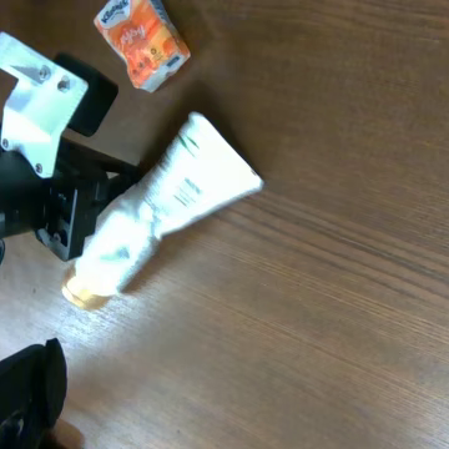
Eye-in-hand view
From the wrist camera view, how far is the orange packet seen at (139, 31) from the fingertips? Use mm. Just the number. 308
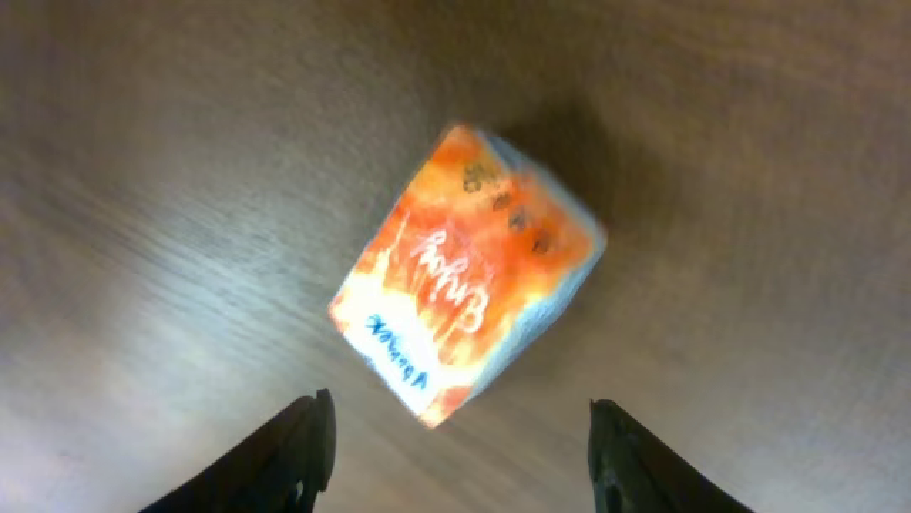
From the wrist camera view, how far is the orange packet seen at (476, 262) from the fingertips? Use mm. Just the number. 34
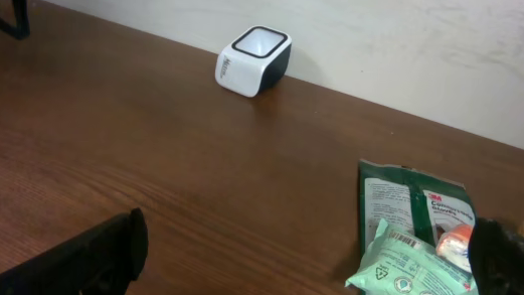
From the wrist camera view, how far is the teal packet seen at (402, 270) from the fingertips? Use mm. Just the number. 192
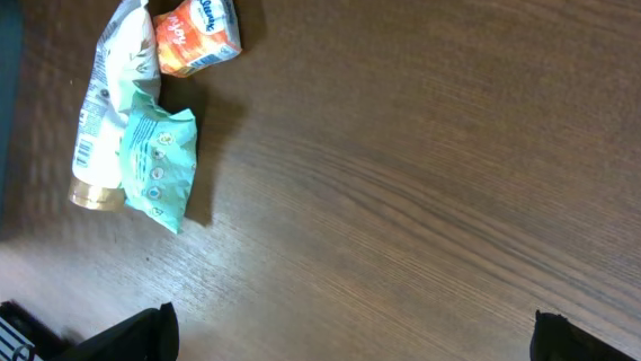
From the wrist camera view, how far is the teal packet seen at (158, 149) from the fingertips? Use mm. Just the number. 279
